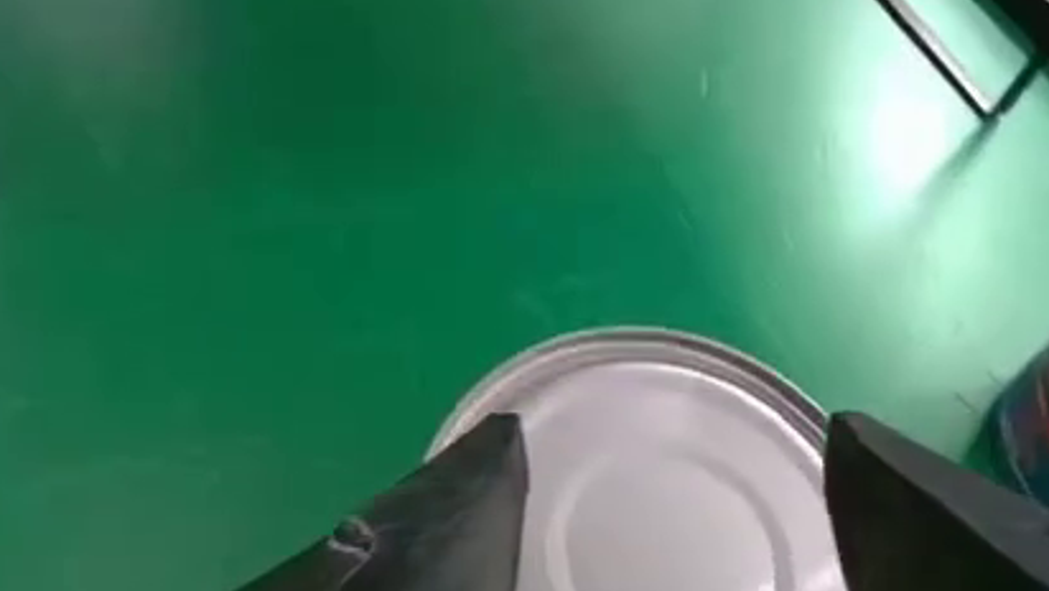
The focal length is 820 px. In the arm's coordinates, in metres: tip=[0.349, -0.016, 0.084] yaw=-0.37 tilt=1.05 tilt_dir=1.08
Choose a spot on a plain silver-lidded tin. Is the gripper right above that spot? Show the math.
Plain silver-lidded tin: at (658, 548)
Going straight down, the gripper lands at: (621, 559)
Gap right in the picture ≈ 0.007 m
Gap up in the picture ≈ 0.003 m
Picture right, in the arm's axes = (cos(yaw), sin(yaw)) = (cos(-0.37), sin(-0.37)) = (0.932, -0.362)
Picture up, in the arm's axes = (-sin(yaw), cos(yaw)) = (0.362, 0.932)
Move = gap right · picture right + gap up · picture up = 0.007 · (0.932, -0.362) + 0.003 · (0.362, 0.932) = (0.008, 0.000) m
Goal = tip + move = (0.349, -0.016) + (0.008, 0.000) = (0.357, -0.016) m
Distance to move = √(0.008² + 0.000²) = 0.008 m
Lined up (within 0.02 m)? 0.008 < 0.02, so yes
